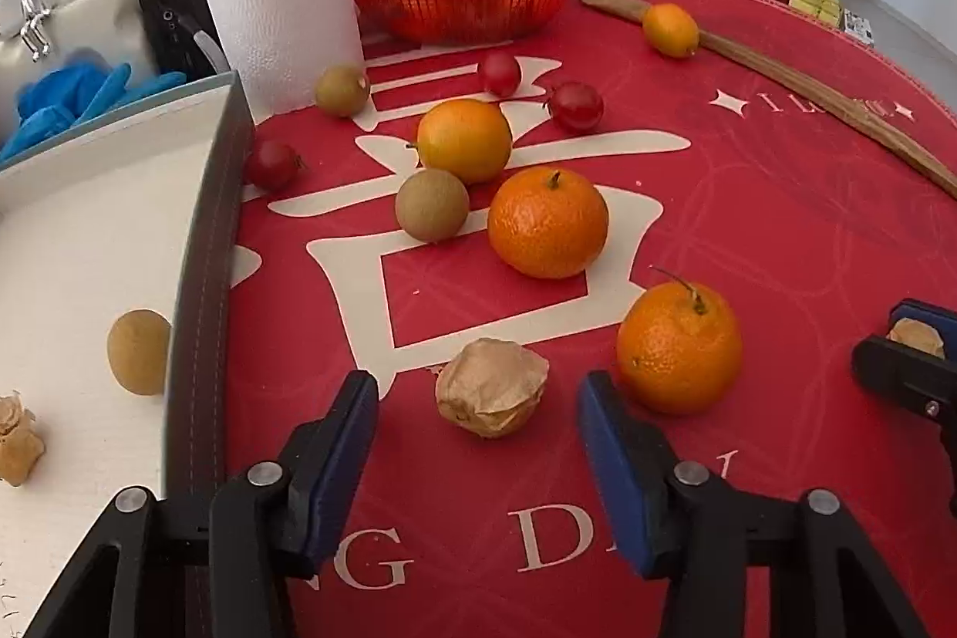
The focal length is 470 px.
The way the shallow white cardboard tray at (x=70, y=239) must go, vertically in the frame, to land at the small round red fruit at (x=575, y=106) is up.
Moving the small round red fruit at (x=575, y=106) over to the shallow white cardboard tray at (x=70, y=239) requires a horizontal shift in the frame to the left.
